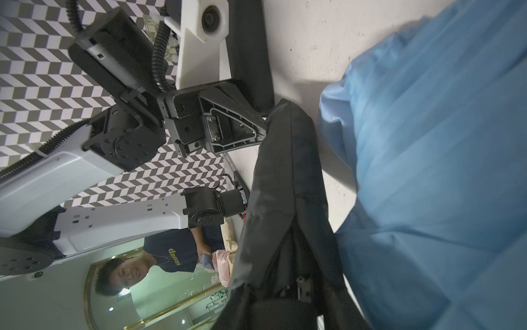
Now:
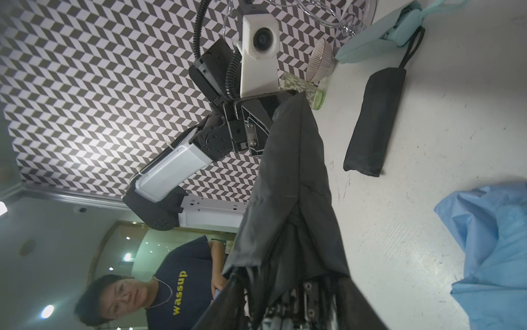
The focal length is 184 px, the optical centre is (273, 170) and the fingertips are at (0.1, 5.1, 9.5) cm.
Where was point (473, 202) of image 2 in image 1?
[337, 97]
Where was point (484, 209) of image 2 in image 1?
[350, 101]
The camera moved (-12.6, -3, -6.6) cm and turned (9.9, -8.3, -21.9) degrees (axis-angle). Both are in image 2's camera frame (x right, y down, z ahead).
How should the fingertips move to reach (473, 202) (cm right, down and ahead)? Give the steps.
Same point in image 1: (337, 97)
Lens distortion: small
Without the rotation = (337, 97) rotated by (-9.9, 8.3, 21.9) degrees = (383, 162)
Parallax in x = 383 - 473 = -90 px
Pixels from centre = 383 - 273 = 110 px
Depth = (focal length * move right - pixels from centre * move ahead) / parallax = (184 * (-12.6) - 110 * (-6.6)) / (-90) = (-2318.4 - (-726)) / (-90) = -1592.4 / (-90) = 17.7 cm
Right of the camera: about 19.2 cm
Down from the camera: about 2.8 cm
From the fingertips = (right, down, depth) - fingertips = (19.2, 2.8, 17.7) - (0.1, 5.1, 9.5) = (19.1, -2.3, 8.2) cm
Between the fingers? no
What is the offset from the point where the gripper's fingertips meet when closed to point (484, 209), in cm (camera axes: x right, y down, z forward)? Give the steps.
Same point in image 1: (350, 101)
Lens distortion: small
Without the rotation = (350, 101) rotated by (-9.9, 8.3, 21.9) degrees = (395, 170)
Parallax in x = 395 - 484 = -89 px
Pixels from centre = 395 - 273 = 122 px
Depth = (focal length * move right - pixels from centre * move ahead) / parallax = (184 * (-12.6) - 122 * (-6.6)) / (-89) = (-2318.4 - (-805.2)) / (-89) = -1513.2 / (-89) = 17.0 cm
Right of the camera: about 19.4 cm
Down from the camera: about 3.3 cm
From the fingertips = (right, down, depth) - fingertips = (19.4, 3.3, 17.0) - (0.1, 5.1, 9.5) = (19.3, -1.8, 7.5) cm
Between the fingers? no
